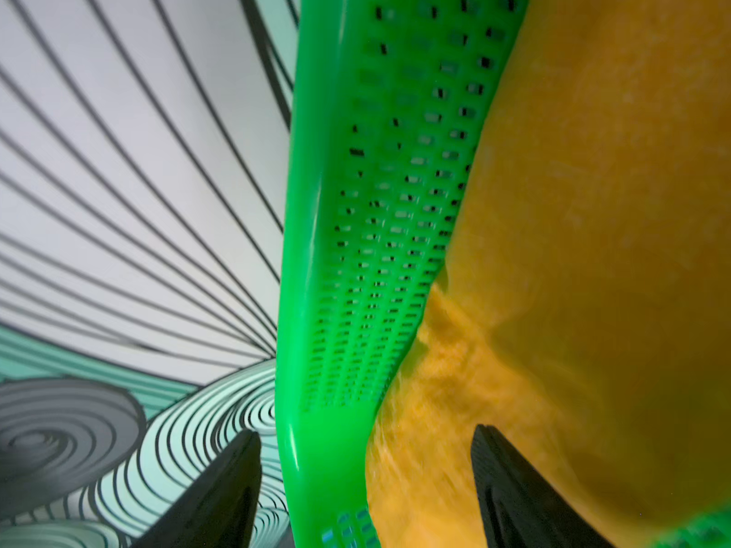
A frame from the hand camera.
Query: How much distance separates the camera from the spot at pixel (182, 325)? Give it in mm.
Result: ~146 mm.
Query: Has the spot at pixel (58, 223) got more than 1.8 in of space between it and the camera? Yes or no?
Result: Yes.
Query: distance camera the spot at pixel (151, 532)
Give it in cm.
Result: ~6.0 cm.
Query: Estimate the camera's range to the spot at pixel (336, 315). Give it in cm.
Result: ~14.6 cm.
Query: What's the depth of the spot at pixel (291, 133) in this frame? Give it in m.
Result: ~0.103 m.
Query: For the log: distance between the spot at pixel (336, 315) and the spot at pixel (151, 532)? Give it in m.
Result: ~0.096 m.
